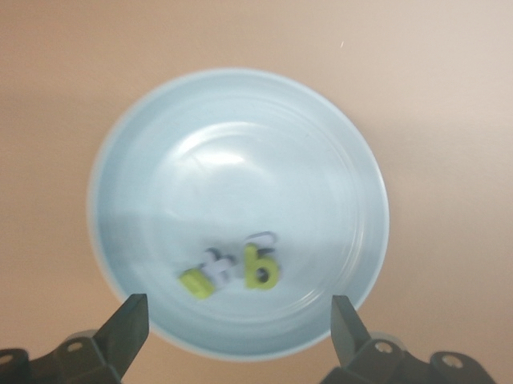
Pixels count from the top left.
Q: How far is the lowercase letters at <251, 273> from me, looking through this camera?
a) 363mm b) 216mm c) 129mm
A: b
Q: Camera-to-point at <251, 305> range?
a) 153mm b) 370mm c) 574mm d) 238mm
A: d
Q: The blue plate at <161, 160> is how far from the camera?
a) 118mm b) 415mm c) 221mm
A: c
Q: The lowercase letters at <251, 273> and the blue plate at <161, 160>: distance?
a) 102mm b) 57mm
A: a
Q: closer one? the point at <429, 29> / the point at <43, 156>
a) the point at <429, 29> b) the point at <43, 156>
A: a
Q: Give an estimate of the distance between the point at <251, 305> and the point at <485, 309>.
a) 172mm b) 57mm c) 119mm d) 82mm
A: a
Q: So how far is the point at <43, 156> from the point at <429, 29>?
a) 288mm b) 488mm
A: a
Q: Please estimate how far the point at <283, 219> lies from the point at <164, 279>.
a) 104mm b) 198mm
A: a
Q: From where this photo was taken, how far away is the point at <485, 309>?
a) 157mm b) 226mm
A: b
